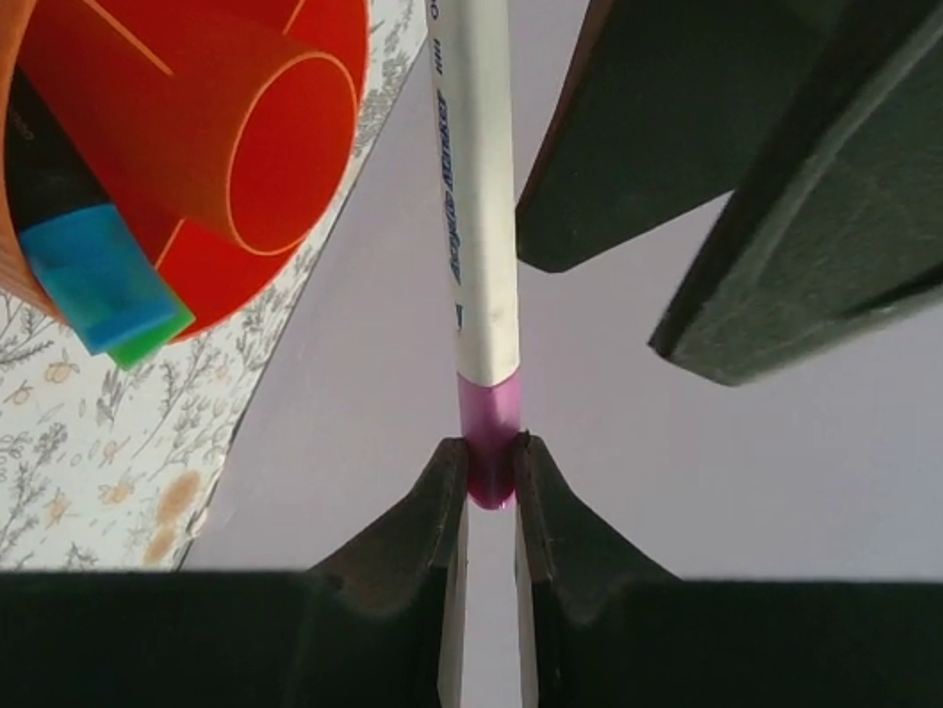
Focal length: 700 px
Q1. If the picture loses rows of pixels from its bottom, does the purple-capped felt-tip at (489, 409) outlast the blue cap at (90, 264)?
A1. No.

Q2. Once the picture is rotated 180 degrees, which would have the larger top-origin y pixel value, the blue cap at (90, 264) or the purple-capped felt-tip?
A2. The blue cap.

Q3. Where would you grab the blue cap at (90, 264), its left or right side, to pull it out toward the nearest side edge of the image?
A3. Left.

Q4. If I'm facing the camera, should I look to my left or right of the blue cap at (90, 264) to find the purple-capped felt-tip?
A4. Left.

